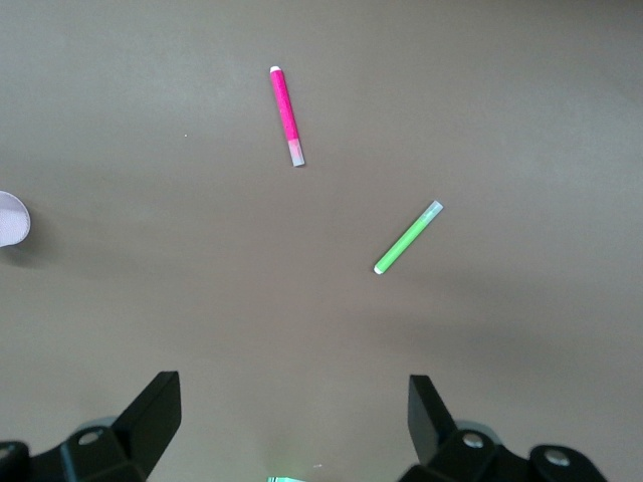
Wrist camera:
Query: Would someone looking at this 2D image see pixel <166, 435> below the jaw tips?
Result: yes
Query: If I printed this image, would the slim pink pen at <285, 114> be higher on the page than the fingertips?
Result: yes
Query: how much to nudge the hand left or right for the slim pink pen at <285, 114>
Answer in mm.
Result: left by 37 millimetres
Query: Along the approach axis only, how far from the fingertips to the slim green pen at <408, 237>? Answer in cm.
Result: about 38.8 centimetres
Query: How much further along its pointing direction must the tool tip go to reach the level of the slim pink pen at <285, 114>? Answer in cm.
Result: about 38.6 centimetres
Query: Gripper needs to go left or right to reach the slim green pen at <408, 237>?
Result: right
